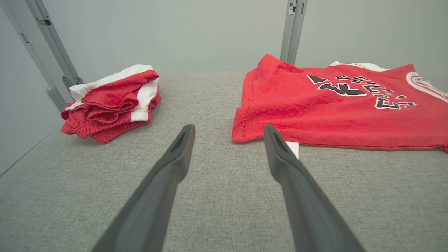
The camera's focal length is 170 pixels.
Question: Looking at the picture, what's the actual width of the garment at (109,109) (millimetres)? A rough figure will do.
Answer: Around 84mm

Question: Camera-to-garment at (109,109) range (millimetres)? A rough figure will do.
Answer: Around 223mm

